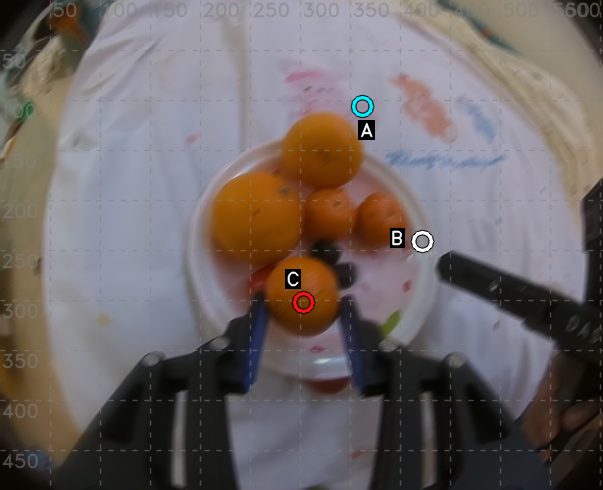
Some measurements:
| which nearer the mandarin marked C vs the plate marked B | mandarin |
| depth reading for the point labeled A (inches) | 9.6 |
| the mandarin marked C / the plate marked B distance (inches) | 5.5 |
